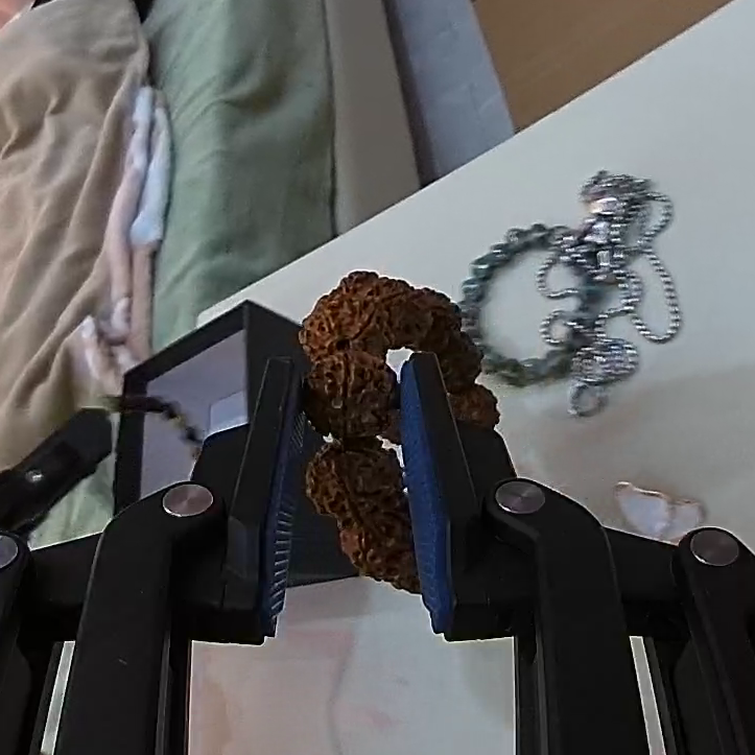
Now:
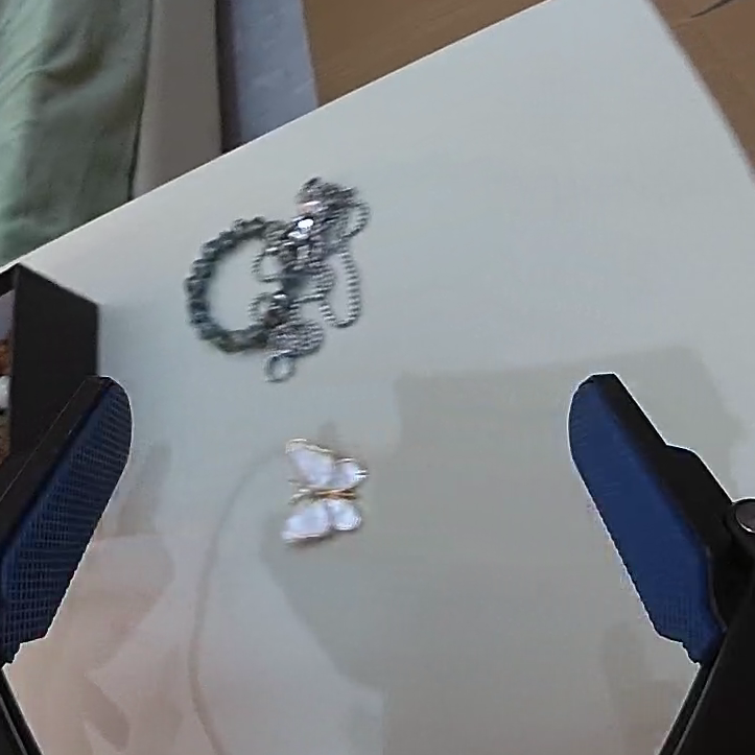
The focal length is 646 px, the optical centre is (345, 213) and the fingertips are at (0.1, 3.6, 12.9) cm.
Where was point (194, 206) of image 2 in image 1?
[449, 221]
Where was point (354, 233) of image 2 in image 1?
[658, 231]
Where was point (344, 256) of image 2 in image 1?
[651, 259]
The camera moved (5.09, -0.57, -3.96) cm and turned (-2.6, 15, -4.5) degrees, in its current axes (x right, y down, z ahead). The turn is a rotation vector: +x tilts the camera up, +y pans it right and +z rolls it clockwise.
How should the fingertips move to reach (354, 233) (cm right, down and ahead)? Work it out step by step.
Same point in image 1: (658, 231)
Lens distortion: too large to triangulate
Depth by eye ~ 27.8 cm
Right of the camera = (x - centre x) * depth / focal length = (354 - 345) * 27.8 / 646 = 0.4 cm
Down from the camera = (y - centre y) * depth / focal length = (233 - 213) * 27.8 / 646 = 0.9 cm
From the fingertips = (right, down, depth) - fingertips = (0.4, 0.9, 27.8) - (0.1, 3.6, 12.9) = (0.3, -2.7, 14.9) cm
If I closed now, would that point be between the fingertips? no
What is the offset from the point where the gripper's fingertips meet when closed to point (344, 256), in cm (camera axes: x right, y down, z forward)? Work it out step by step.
Same point in image 1: (651, 259)
Lens distortion: too large to triangulate
Depth by eye ~ 27.5 cm
Right of the camera = (x - centre x) * depth / focal length = (344 - 345) * 27.5 / 646 = 0.0 cm
Down from the camera = (y - centre y) * depth / focal length = (256 - 213) * 27.5 / 646 = 1.8 cm
From the fingertips = (right, down, depth) - fingertips = (0.0, 1.8, 27.5) - (0.1, 3.6, 12.9) = (-0.1, -1.8, 14.6) cm
If I closed now, would that point be between the fingertips? no
